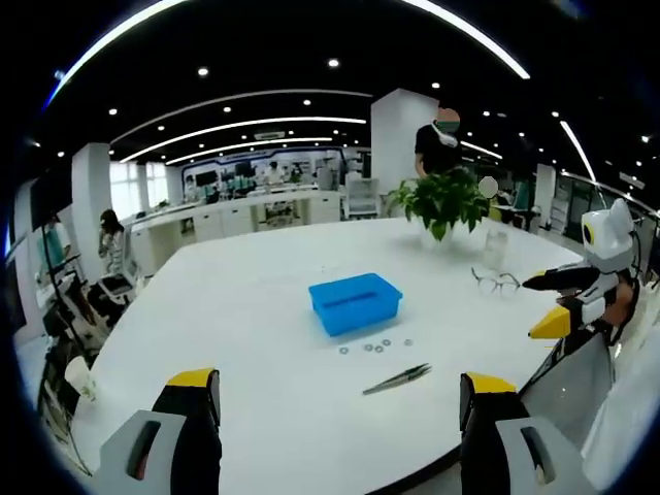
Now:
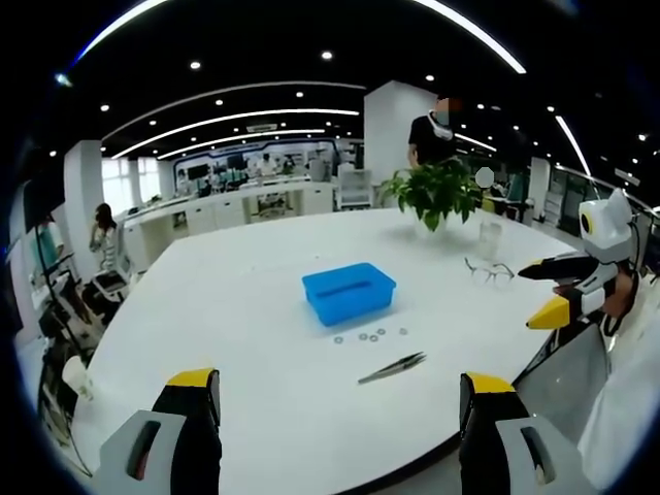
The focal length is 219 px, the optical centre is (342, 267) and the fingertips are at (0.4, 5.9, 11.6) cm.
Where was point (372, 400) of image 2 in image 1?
[376, 410]
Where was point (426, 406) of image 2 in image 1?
[430, 417]
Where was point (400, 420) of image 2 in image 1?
[404, 430]
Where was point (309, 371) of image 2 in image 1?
[314, 380]
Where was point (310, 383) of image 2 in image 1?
[315, 391]
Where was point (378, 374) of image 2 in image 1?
[383, 385]
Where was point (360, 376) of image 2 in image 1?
[365, 387]
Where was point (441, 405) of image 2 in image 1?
[445, 416]
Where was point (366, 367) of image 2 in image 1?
[371, 378]
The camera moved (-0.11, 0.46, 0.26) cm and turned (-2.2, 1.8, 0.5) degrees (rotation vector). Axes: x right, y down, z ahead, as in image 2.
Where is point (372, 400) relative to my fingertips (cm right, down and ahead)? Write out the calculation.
Match in image 1: (376, 410)
Lens distortion: too large to triangulate
Depth ≈ 26.1 cm
Right of the camera ≈ 4.1 cm
Down from the camera ≈ 18.4 cm
From the fingertips = (right, down, depth) − fingertips = (4.1, 18.4, 26.1) − (0.4, 5.9, 11.6) = (3.7, 12.5, 14.5) cm
Would closing now pinch that exact spot? no
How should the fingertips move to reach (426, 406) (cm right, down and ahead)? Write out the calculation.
Match in image 1: (430, 417)
Lens distortion: too large to triangulate
Depth ≈ 24.3 cm
Right of the camera ≈ 11.6 cm
Down from the camera ≈ 19.3 cm
From the fingertips = (right, down, depth) − fingertips = (11.6, 19.3, 24.3) − (0.4, 5.9, 11.6) = (11.2, 13.4, 12.7) cm
Would closing now pinch that exact spot? no
